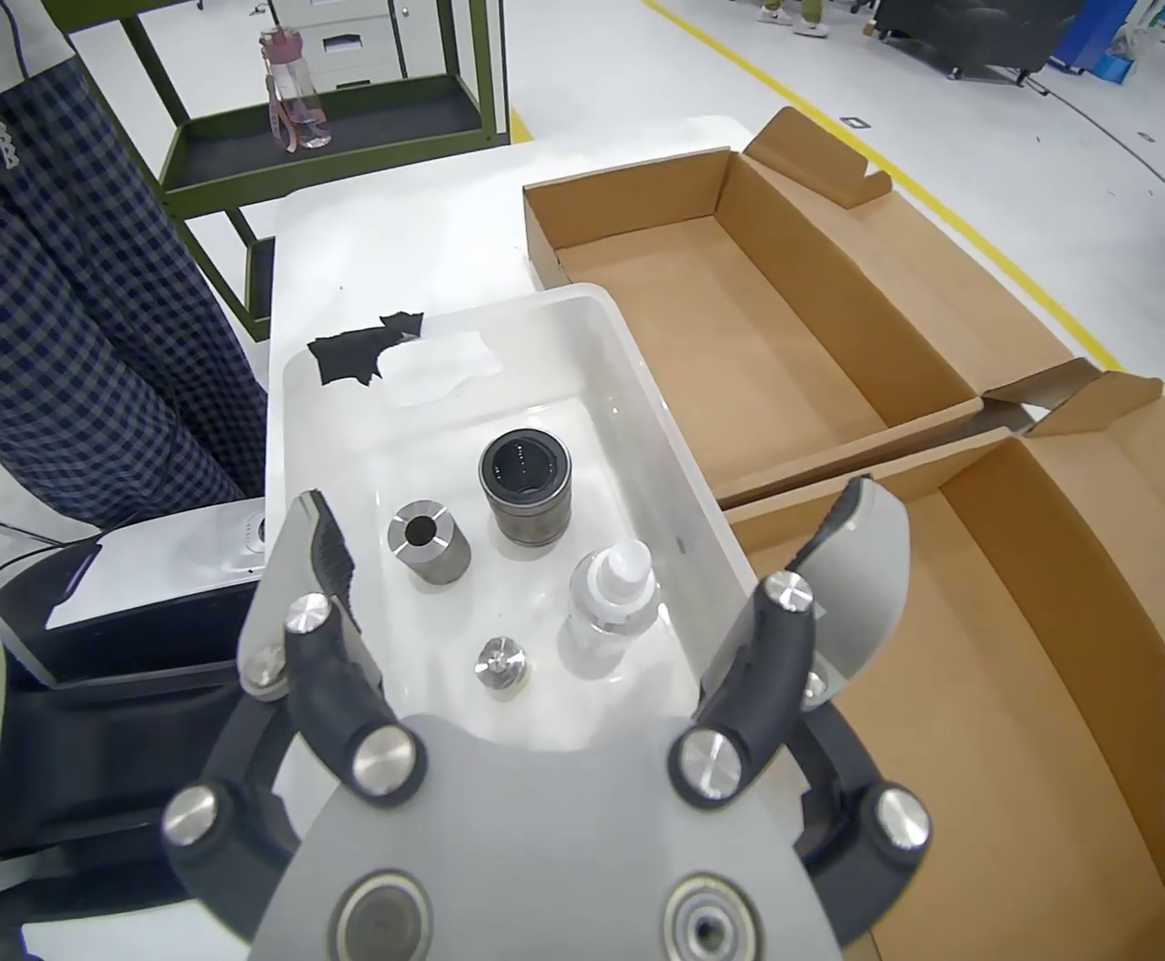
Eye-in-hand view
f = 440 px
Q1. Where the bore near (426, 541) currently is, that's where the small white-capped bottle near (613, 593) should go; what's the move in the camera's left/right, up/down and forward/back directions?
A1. left 10.0 centimeters; up 0.0 centimeters; forward 10.2 centimeters

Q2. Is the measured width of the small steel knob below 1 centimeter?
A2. no

